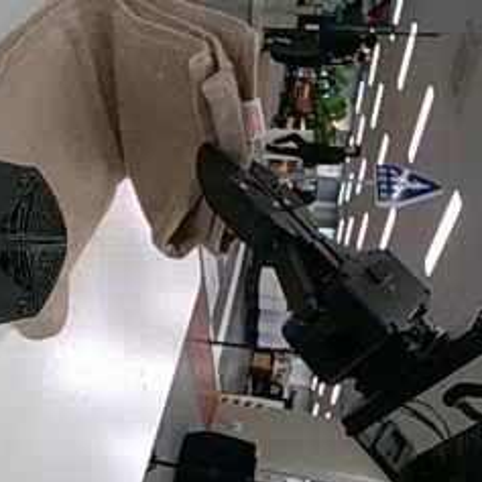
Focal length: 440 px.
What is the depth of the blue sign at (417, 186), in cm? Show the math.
Actual span ≈ 47.8 cm
Opposite edges: (377, 186), (440, 186)
Span in the image = 440 - 377 = 63 px
Distance from the camera = focal length * actual span / span in the image = 440 * 47.8 / 63 = 333.8 cm
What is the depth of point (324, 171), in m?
8.45
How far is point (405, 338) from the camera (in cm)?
22.3
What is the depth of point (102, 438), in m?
0.53
